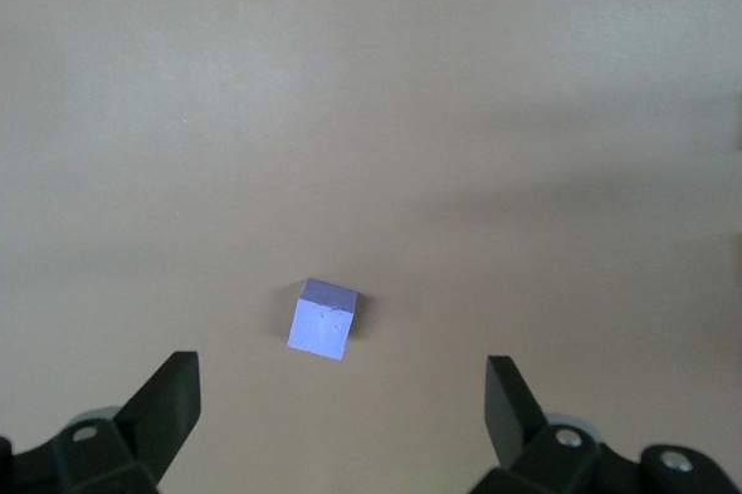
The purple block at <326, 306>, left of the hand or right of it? left
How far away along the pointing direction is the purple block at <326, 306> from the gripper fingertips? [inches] 14.0
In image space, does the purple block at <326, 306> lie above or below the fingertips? above
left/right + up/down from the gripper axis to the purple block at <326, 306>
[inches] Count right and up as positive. -1.6, -3.4
